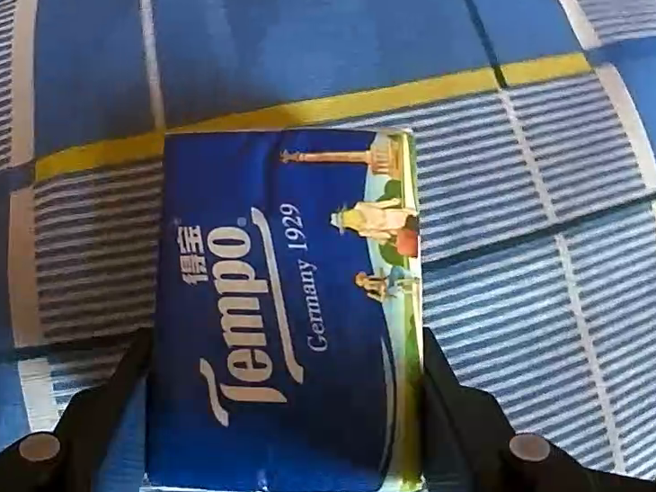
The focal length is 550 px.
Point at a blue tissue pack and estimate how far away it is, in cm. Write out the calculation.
Position in the image: (286, 371)
Opposite edges: (155, 309), (420, 311)
Apparent span = sqrt((420 - 155)**2 + (311 - 309)**2) = 265 px
Physical span ~ 5.0 cm
Depth = focal length * physical span / apparent span = 550 * 5.0 / 265 = 10.4 cm
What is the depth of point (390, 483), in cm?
9.0
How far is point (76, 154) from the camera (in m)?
0.142
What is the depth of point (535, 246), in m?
0.131
